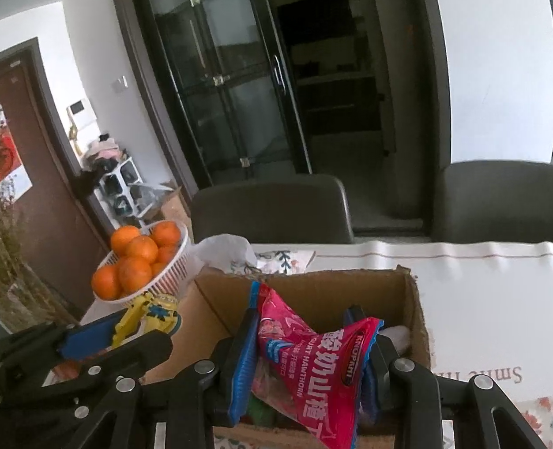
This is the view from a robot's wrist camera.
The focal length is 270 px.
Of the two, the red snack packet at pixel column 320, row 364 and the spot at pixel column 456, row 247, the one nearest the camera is the red snack packet at pixel column 320, row 364.
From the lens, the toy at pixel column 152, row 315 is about 13.8 centimeters away.
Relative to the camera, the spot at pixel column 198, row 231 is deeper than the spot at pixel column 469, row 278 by 29.1 centimeters.
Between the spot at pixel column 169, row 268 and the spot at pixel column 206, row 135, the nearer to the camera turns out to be the spot at pixel column 169, row 268.
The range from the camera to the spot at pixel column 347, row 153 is 260.7 centimeters.
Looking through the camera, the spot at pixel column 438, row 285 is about 35.8 centimeters away.
